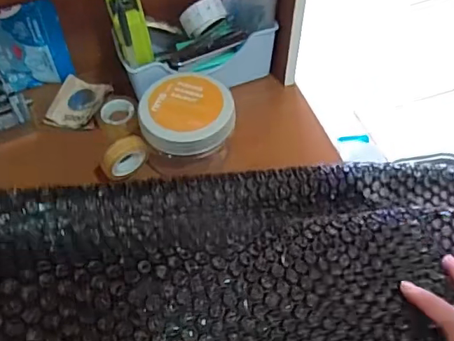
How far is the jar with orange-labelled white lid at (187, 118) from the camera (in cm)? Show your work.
Edges: (187, 73), (187, 174)
Real size ≈ 9.9 cm
Apparent size = 174 - 73 = 101 px
Focal length ≈ 500 px
Depth = focal length × real size / apparent size = 500 × 9.9 / 101 = 49.0 cm
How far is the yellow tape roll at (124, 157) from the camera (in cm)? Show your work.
Edges: (103, 173), (144, 142)
Real size ≈ 4.9 cm
Apparent size = √((144 - 103)² + (173 - 142)²) = 51 px
Depth = focal length × real size / apparent size = 500 × 4.9 / 51 = 48.0 cm
